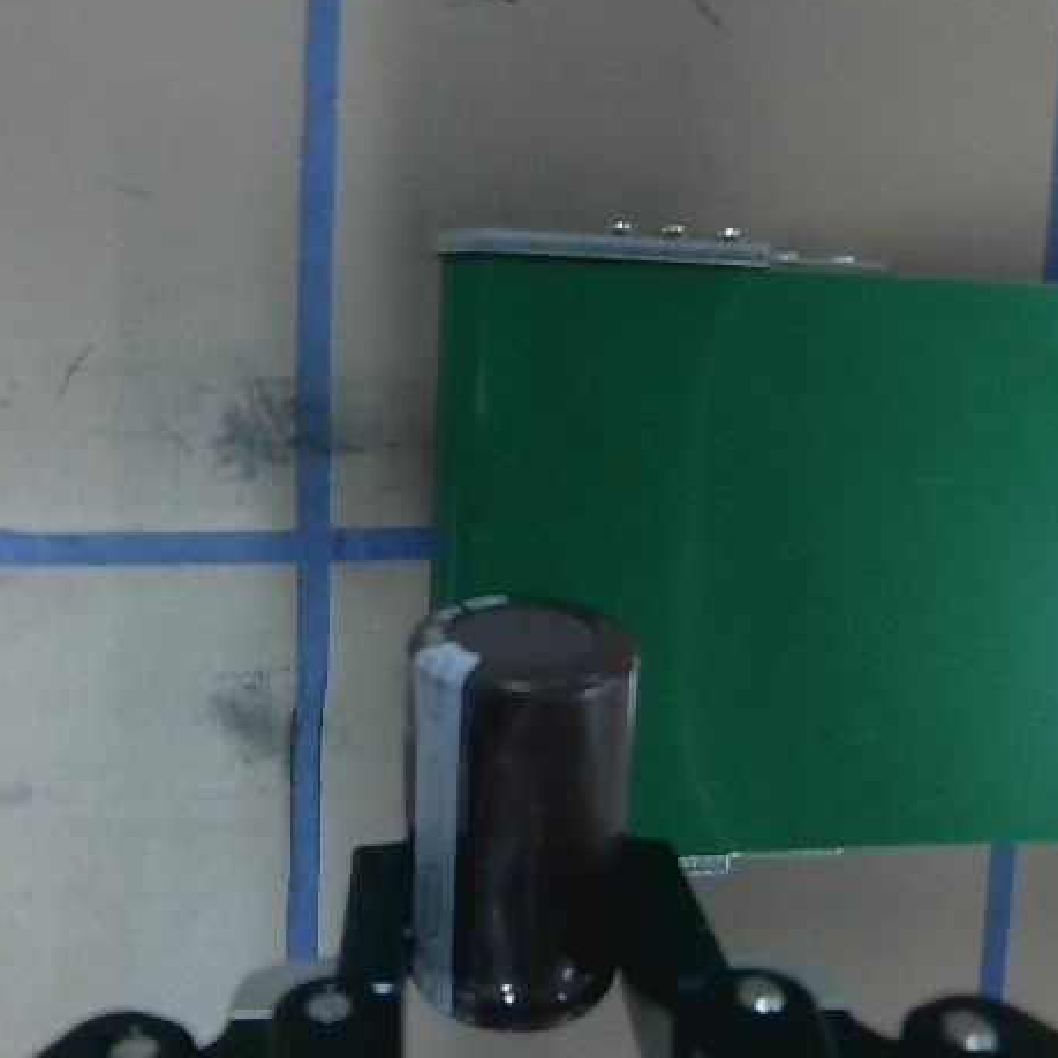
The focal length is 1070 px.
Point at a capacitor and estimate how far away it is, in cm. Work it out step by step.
Pixel: (519, 683)
Endpoints: (515, 1029), (525, 600)
Size in the image = √((525 - 515)² + (1029 - 600)²) = 429 px
Actual size ≈ 5.5 cm
Distance from the camera = focal length × actual size / size in the image = 1070 × 5.5 / 429 = 13.7 cm
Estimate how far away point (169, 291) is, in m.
0.313
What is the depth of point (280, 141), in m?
0.313
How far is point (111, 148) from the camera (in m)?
0.307
